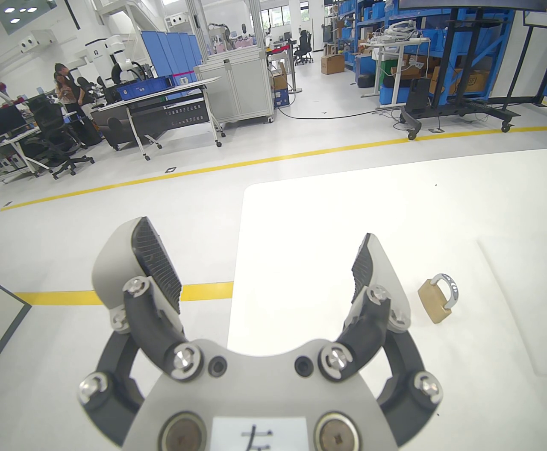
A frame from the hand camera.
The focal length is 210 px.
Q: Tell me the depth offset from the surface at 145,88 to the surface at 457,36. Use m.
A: -0.86 m.
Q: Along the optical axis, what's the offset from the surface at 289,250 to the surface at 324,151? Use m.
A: Close to 1.78 m.
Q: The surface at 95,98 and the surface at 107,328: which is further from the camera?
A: My answer is the surface at 95,98.
